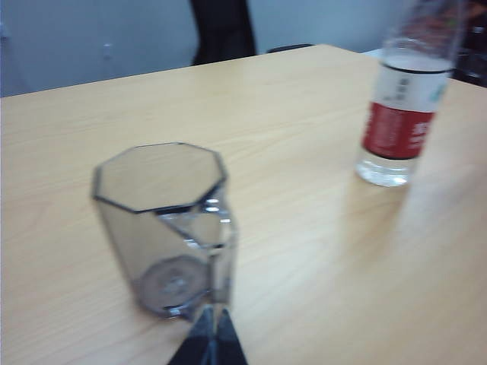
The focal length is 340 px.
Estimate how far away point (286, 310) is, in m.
0.25
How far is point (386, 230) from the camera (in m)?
0.33
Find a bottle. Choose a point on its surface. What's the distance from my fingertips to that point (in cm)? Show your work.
Where the fingertips would meet: at (216, 321), depth ≈ 9.5 cm
Bottle: at (420, 49), depth ≈ 30.2 cm
Ahead = object depth - fingertip depth = 30.2 - 9.5 = 20.7 cm
Right of the fingertips ≈ 15.7 cm
Down from the fingertips ≈ -15.5 cm
Distance = sqrt(ahead^2 + right^2 + down^2) = sqrt(20.7^2 + 15.7^2 + (-15.5)^2) = 30.3 cm
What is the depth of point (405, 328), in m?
0.24
